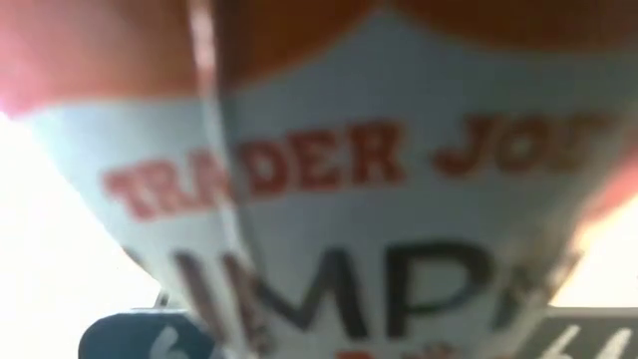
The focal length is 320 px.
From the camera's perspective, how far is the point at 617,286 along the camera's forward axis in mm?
273

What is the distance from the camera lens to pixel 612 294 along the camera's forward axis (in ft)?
0.876

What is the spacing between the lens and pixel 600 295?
267 millimetres

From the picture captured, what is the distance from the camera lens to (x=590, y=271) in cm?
28.3

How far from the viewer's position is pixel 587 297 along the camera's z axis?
0.266m
